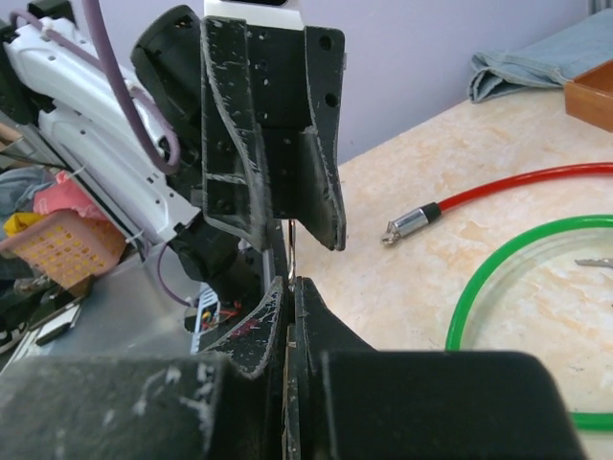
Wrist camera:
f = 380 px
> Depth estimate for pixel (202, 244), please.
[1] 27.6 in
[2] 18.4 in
2
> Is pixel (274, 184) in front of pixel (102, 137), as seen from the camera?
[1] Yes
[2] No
1
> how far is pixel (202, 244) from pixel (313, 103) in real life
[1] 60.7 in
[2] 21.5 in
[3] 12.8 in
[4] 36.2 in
3
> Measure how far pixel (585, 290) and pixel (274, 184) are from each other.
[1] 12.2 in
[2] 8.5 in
1
